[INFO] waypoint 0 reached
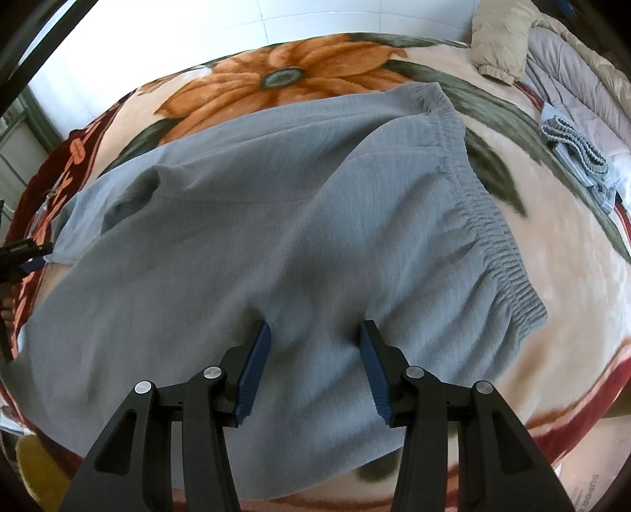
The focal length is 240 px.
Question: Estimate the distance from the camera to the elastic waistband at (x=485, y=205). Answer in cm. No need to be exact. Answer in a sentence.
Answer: In camera coordinates, the elastic waistband at (x=485, y=205) has a depth of 13 centimetres.

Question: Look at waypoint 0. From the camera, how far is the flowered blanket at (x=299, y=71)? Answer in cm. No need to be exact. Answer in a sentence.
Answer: The flowered blanket at (x=299, y=71) lies at roughly 32 centimetres from the camera.

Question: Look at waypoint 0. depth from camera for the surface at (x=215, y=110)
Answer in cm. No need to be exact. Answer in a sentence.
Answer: The surface at (x=215, y=110) sits 31 centimetres from the camera.

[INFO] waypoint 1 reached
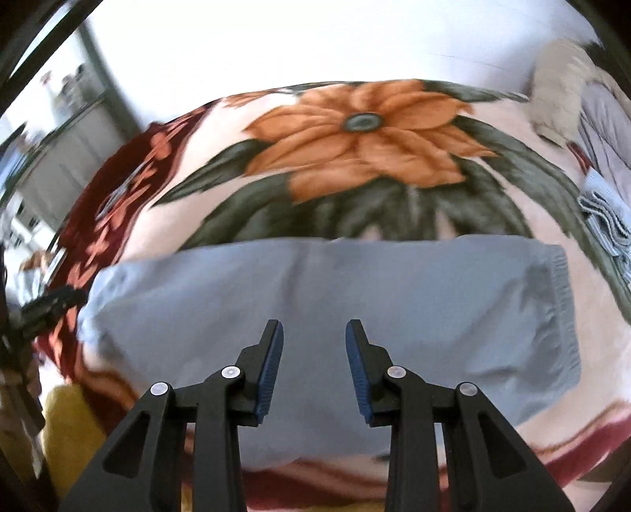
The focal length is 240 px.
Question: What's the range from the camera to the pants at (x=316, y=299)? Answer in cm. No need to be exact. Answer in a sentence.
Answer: The pants at (x=316, y=299) appear at a camera distance of 20 centimetres.

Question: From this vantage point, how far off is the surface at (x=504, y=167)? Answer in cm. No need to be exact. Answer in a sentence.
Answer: The depth at the surface at (x=504, y=167) is 27 centimetres.

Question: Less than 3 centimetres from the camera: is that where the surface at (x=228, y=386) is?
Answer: Nope

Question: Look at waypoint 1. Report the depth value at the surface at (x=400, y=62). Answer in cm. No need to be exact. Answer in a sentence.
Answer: The distance between the lens and the surface at (x=400, y=62) is 50 centimetres.

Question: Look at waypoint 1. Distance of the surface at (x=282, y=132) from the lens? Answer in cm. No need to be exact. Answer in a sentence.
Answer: Seen from the camera, the surface at (x=282, y=132) lies at a depth of 45 centimetres.

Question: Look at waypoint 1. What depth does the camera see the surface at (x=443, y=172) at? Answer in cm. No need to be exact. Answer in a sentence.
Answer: Along the camera's viewing axis, the surface at (x=443, y=172) is 28 centimetres out.

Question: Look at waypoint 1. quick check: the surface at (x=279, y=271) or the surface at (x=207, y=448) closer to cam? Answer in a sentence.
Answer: Of the surface at (x=279, y=271) and the surface at (x=207, y=448), the lower depth value goes to the surface at (x=207, y=448).

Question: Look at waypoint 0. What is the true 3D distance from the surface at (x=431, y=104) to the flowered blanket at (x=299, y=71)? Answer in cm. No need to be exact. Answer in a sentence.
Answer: The estimated distance from the flowered blanket at (x=299, y=71) to the surface at (x=431, y=104) is 28 centimetres.

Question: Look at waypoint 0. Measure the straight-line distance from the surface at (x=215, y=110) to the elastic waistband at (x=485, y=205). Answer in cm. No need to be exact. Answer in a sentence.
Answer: In the real scene, the surface at (x=215, y=110) and the elastic waistband at (x=485, y=205) are separated by 38 centimetres, point to point.

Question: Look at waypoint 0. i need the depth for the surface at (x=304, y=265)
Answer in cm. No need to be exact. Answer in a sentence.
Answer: Relative to the camera, the surface at (x=304, y=265) sits at a depth of 13 centimetres.

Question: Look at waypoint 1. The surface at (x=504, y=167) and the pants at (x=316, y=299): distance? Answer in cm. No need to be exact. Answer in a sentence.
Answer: The real-world distance between the surface at (x=504, y=167) and the pants at (x=316, y=299) is approximately 34 centimetres.

